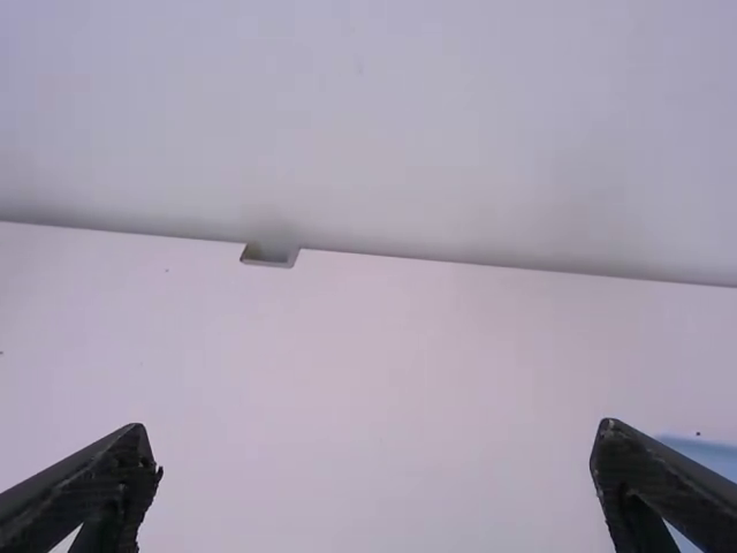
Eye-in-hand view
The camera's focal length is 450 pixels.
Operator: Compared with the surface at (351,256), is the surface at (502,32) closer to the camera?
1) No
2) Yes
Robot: 2) Yes
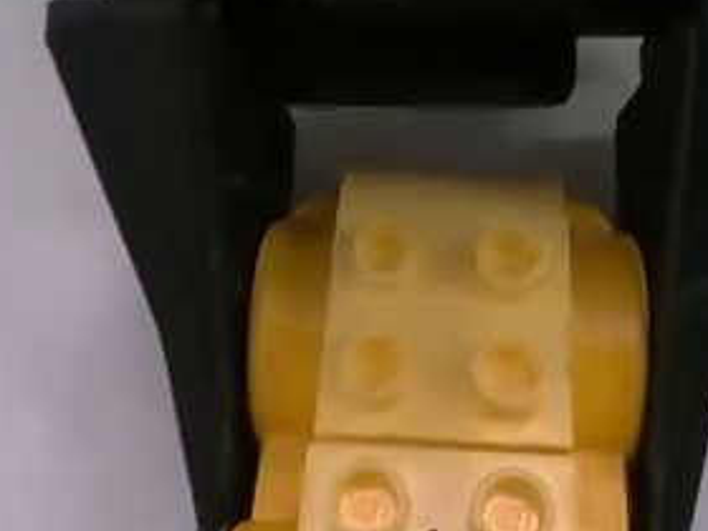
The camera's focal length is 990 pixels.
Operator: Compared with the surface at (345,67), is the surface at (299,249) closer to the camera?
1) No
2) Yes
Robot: 2) Yes
